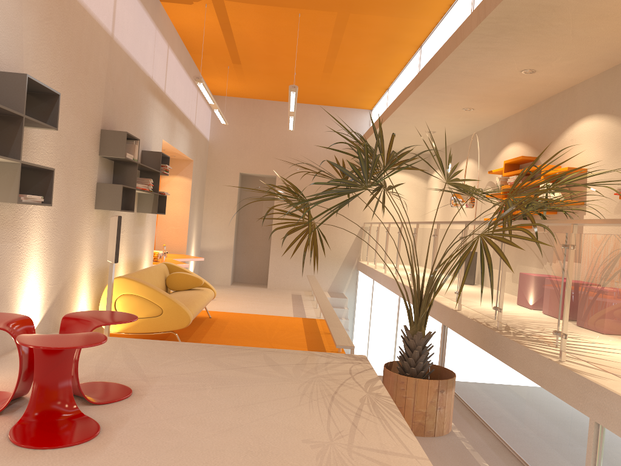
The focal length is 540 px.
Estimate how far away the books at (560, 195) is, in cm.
612.0
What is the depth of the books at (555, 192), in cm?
616.3
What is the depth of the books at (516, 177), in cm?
717.3
